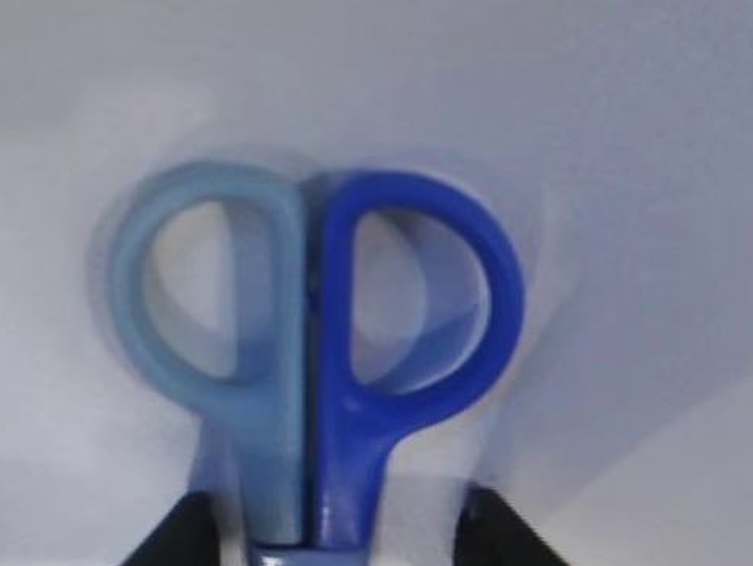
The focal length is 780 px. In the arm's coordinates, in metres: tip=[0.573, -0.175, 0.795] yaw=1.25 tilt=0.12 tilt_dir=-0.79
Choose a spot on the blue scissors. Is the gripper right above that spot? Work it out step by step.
Blue scissors: pixel (313, 398)
Spot straight below the gripper: (332, 513)
Error right in the picture ≈ -0.002 m
Error up in the picture ≈ 0.025 m
Picture right, in the arm's axes = (cos(yaw), sin(yaw)) = (cos(1.25), sin(1.25)) = (0.315, 0.949)
Picture up, in the arm's axes = (-sin(yaw), cos(yaw)) = (-0.949, 0.315)
Move = error right · picture right + error up · picture up = -0.002 · (0.315, 0.949) + 0.025 · (-0.949, 0.315) = (-0.024, 0.006) m
Target = tip + move = (0.573, -0.175) + (-0.024, 0.006) = (0.549, -0.169) m
Distance to move = √((-0.024)² + 0.006²) = 0.025 m
Lined up (within 0.02 m)? 0.025 ≥ 0.02, so no
